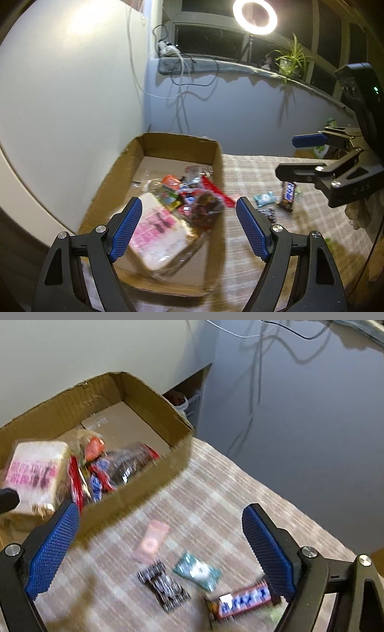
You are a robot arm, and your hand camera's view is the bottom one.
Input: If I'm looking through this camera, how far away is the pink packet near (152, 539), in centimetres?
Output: 23.2
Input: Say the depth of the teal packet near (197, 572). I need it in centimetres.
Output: 21.7
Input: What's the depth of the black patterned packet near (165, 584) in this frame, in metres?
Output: 0.204
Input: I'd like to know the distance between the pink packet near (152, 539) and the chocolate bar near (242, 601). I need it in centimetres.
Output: 11.5
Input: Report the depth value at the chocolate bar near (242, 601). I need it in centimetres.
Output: 19.1
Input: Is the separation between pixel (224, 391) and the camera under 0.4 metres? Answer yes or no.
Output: no
